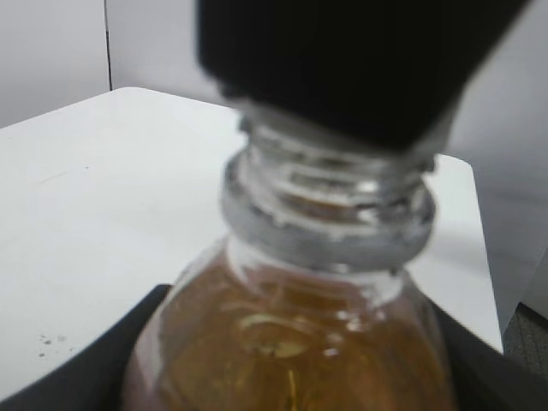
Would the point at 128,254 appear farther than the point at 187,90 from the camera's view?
No

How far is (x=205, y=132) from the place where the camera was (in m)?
0.549

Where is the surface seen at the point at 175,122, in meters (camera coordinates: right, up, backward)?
(-0.132, 0.093, -0.567)

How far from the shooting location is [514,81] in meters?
0.520

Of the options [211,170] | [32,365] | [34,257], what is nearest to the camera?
[32,365]

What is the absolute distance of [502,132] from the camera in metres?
0.547

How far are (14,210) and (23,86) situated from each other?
0.995ft

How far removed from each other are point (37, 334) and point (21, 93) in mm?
446

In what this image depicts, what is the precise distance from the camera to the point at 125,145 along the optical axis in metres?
0.488

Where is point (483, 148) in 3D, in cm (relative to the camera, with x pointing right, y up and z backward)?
(27.7, 5.7, -56.3)

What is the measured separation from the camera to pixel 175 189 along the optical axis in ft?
1.358

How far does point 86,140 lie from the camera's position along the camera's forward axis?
486 millimetres

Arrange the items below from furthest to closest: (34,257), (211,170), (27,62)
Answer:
(27,62), (211,170), (34,257)

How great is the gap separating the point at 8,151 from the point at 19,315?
246 millimetres

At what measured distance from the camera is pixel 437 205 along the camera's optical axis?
437 mm

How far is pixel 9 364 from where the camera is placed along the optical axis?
0.232 meters

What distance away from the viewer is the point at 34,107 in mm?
607

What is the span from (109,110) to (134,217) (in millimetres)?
265

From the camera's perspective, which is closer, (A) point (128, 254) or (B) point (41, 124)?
(A) point (128, 254)

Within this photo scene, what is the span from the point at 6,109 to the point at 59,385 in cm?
61.0

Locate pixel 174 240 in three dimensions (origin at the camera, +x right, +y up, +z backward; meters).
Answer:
(-0.081, -0.040, -0.344)

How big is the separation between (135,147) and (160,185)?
0.094 metres
